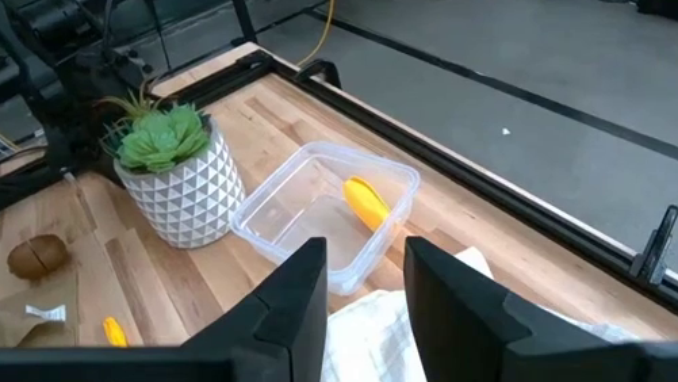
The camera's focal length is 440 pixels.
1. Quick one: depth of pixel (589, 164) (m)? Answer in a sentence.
The camera sees pixel (589, 164) at a depth of 1.75 m.
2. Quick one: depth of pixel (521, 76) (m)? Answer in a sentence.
The camera sees pixel (521, 76) at a depth of 2.28 m.
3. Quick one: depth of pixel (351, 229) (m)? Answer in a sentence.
The camera sees pixel (351, 229) at a depth of 0.54 m.
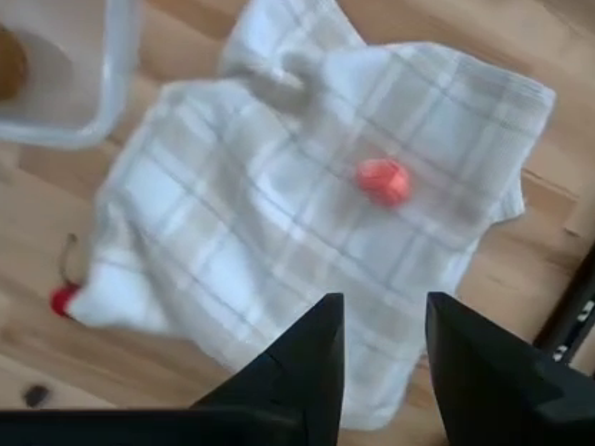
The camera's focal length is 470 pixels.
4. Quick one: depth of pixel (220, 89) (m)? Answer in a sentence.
The camera sees pixel (220, 89) at a depth of 0.28 m.
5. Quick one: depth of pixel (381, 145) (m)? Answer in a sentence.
The camera sees pixel (381, 145) at a depth of 0.28 m.
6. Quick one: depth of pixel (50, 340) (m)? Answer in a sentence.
The camera sees pixel (50, 340) at a depth of 0.35 m.
